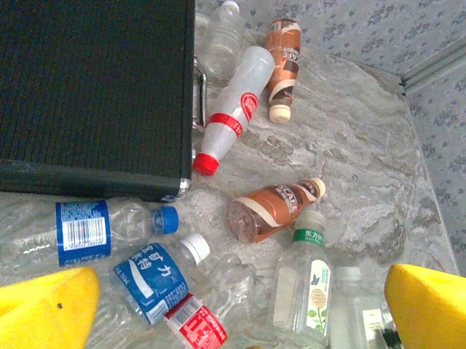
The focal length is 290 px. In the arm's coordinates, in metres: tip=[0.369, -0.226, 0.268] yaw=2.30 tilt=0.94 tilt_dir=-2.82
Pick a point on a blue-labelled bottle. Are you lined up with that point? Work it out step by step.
Blue-labelled bottle: at (153, 279)
Spot straight below the gripper: (139, 286)
Error right in the image ~ 0.012 m
Error up in the image ~ 0.006 m
Image right, in the arm's axes = (cos(yaw), sin(yaw)) = (cos(2.30), sin(2.30)) = (-0.666, 0.746)
Image up, in the arm's axes = (-sin(yaw), cos(yaw)) = (-0.746, -0.666)
Move = error right * image right + error up * image up = 0.012 * (-0.666, 0.746) + 0.006 * (-0.746, -0.666) = (-0.012, 0.005) m
Goal = tip + move = (0.369, -0.226) + (-0.012, 0.005) = (0.357, -0.221) m
Distance to move = sqrt((-0.012)**2 + 0.005**2) = 0.013 m
Lined up (within 0.02 m)? 0.013 < 0.02, so yes
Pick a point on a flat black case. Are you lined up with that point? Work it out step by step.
Flat black case: at (95, 87)
Spot straight below the gripper: (139, 286)
Error right in the image ~ -0.065 m
Error up in the image ~ 0.180 m
Image right, in the arm's axes = (cos(yaw), sin(yaw)) = (cos(2.30), sin(2.30)) = (-0.666, 0.746)
Image up, in the arm's axes = (-sin(yaw), cos(yaw)) = (-0.746, -0.666)
Move = error right * image right + error up * image up = -0.065 * (-0.666, 0.746) + 0.180 * (-0.746, -0.666) = (-0.091, -0.168) m
Goal = tip + move = (0.369, -0.226) + (-0.091, -0.168) = (0.278, -0.394) m
Distance to move = sqrt((-0.091)**2 + (-0.168)**2) = 0.191 m
Lined up (within 0.02 m)? 0.191 >= 0.02, so no
